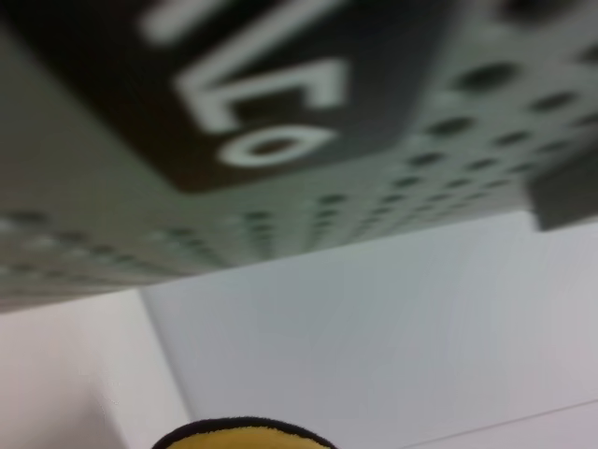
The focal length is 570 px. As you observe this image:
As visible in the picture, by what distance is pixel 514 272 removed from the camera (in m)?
0.449

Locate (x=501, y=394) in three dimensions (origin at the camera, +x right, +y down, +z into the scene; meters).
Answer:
(0.179, 0.144, 0.494)

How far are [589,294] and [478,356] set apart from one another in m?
0.099

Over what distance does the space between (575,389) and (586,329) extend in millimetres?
65

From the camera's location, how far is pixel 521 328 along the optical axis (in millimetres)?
466

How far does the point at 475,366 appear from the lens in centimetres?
47.7

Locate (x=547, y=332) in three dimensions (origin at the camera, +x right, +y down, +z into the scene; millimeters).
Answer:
(208, 86, 470)

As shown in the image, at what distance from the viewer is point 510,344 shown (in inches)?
18.60

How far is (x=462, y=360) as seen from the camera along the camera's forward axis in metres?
0.474

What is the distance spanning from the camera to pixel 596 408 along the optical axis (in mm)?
506

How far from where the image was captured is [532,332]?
1.538 feet

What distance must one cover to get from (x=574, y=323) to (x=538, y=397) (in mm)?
78

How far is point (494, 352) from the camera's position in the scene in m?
0.474

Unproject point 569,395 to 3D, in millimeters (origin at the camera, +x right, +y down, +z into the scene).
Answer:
(242, 147, 503)

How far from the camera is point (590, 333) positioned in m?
0.474
